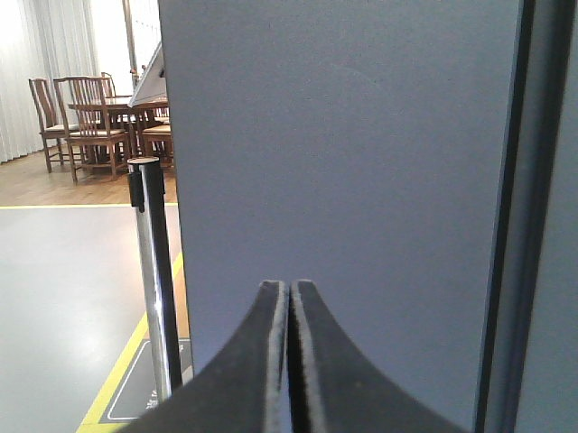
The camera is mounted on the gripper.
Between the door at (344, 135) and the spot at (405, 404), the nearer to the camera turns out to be the spot at (405, 404).
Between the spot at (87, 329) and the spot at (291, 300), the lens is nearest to the spot at (291, 300).
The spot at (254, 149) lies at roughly 490 millimetres from the camera.
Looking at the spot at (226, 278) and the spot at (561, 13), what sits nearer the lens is the spot at (561, 13).
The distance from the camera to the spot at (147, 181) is 861 millimetres.
